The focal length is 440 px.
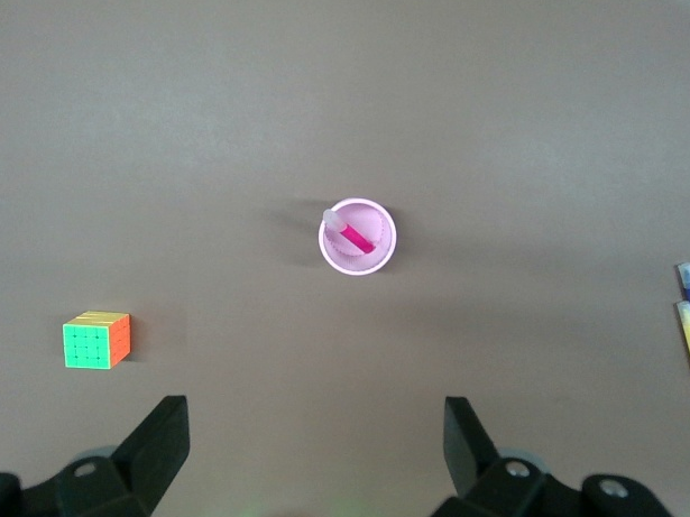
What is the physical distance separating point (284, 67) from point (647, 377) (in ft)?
2.268

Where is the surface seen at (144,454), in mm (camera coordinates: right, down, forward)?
(-55, 54, 118)

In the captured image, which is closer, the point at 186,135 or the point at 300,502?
the point at 186,135

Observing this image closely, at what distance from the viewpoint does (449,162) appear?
0.588m

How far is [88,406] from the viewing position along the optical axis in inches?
25.21

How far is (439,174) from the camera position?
0.590m

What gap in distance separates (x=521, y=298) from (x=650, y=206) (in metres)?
0.218

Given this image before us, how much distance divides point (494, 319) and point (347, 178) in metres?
0.292

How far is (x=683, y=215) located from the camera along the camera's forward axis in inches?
23.96

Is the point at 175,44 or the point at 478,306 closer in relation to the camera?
the point at 175,44

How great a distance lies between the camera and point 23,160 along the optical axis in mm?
574

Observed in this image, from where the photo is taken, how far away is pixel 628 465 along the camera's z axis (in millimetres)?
678

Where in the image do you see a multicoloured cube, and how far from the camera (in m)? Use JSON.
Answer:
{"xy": [97, 341], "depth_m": 0.560}

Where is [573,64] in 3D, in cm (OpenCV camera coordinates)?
(30.0, -25.5, 56.7)

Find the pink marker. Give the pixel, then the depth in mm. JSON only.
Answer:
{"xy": [358, 237], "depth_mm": 549}

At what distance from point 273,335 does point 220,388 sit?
0.377 feet

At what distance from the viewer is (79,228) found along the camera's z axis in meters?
0.592

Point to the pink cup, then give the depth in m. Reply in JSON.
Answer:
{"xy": [386, 239], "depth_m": 0.551}

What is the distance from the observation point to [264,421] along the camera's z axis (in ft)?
2.134
